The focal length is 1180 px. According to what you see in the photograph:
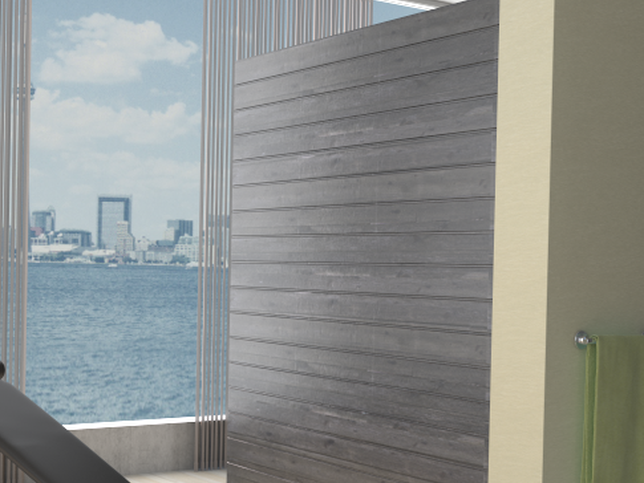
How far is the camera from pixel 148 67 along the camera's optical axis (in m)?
35.1

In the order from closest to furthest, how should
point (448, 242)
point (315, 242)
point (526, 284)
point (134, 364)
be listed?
point (526, 284) < point (448, 242) < point (315, 242) < point (134, 364)

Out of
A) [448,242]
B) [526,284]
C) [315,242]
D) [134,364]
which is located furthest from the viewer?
[134,364]

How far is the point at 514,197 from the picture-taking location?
114 inches

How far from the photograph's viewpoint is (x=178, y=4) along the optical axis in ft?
116

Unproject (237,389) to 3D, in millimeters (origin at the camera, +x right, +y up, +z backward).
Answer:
(-421, -740, -5904)

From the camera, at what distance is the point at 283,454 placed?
18.1ft

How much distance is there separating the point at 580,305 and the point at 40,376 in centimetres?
3332

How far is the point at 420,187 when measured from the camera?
469 cm

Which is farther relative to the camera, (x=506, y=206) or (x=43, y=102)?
(x=43, y=102)

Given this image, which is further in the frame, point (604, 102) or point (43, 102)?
point (43, 102)

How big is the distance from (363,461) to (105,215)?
30737mm

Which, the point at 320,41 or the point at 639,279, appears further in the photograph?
the point at 320,41

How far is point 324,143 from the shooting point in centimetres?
529

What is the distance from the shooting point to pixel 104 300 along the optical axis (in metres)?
34.9

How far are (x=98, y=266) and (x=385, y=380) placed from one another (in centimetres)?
3084

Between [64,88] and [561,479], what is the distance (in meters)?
33.5

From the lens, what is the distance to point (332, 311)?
519cm

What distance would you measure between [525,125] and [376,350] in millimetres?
2164

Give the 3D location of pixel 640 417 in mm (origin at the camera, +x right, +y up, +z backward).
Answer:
(798, -440, -2882)

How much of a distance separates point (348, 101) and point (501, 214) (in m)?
2.28

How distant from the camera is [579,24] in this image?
2.86 m

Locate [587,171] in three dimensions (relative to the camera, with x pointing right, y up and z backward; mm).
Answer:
(655, 173, -2874)
